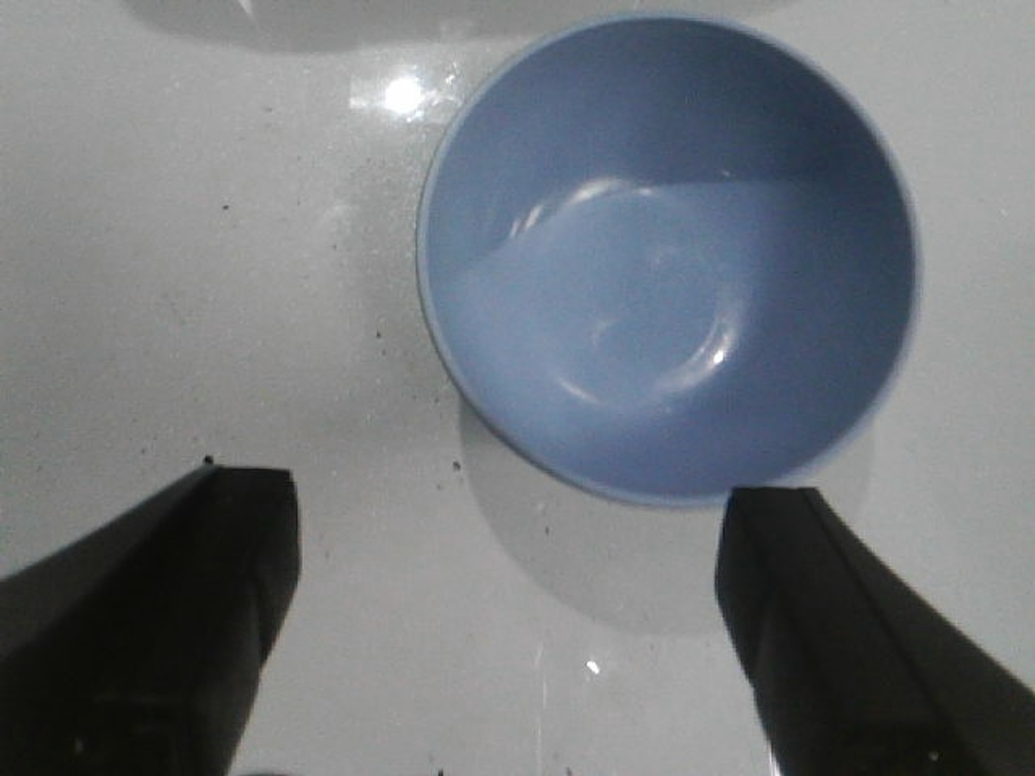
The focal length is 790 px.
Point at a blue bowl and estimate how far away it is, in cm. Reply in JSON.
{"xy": [667, 251], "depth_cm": 26.7}
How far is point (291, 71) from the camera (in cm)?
28.2
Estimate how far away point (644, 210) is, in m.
0.268
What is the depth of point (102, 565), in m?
0.085
